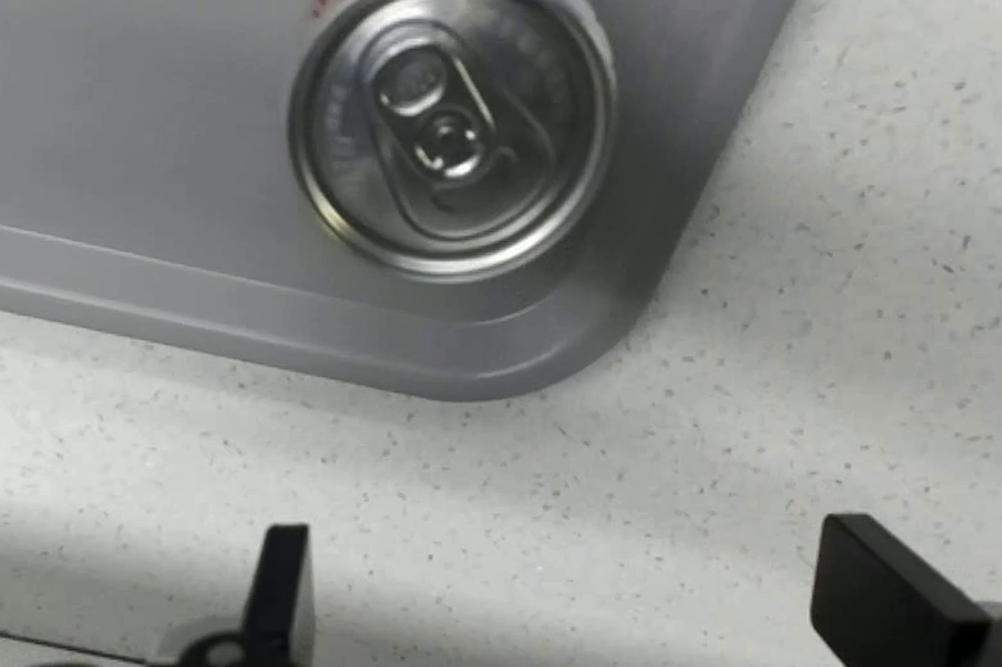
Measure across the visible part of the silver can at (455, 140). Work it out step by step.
Actual size ~ 8.9 cm
Endpoints: (290, 140), (611, 140)
Size in the image = 611 - 290 = 321 px
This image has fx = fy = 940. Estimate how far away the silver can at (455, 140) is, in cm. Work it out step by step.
Distance = focal length * actual size / size in the image = 940 * 8.9 / 321 = 26.1 cm
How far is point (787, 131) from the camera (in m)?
0.26
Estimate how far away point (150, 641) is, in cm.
41.0
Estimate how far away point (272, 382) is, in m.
0.32
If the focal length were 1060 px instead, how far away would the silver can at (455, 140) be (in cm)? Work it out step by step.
Distance = focal length * actual size / size in the image = 1060 * 8.9 / 321 = 29.4 cm
